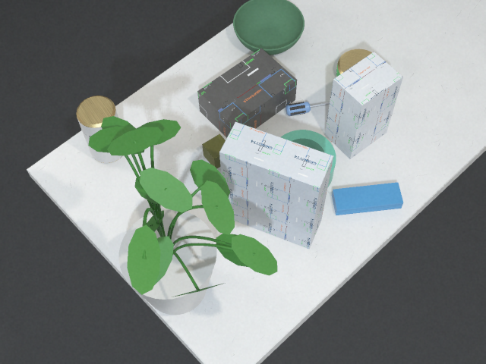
1. Work out how far the box seen at 247,93 is from the camera's viewpoint.
about 126 cm
2. Can you tell how far point 197,228 is from the camera?
about 105 cm
3. whats closer to the camera the block seen at 367,199 or the bowl seen at 269,25
the block
4. What depth does the camera see point 326,144 at?
about 122 cm
5. Find the distance between point 295,210 and the camera.
about 108 cm
